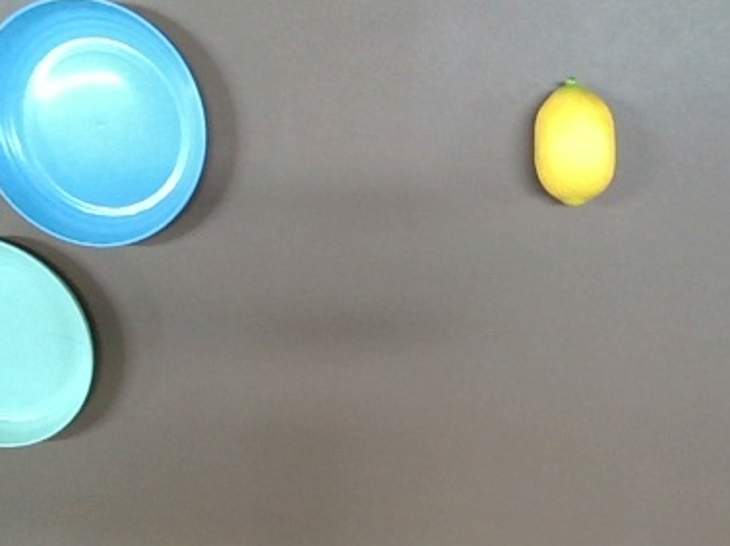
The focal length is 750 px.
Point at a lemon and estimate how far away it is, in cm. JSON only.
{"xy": [574, 136], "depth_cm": 53.6}
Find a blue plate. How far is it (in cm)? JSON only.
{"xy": [86, 115], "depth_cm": 60.9}
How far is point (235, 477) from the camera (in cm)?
69.2
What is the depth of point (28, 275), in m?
0.65
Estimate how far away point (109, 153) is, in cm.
61.6
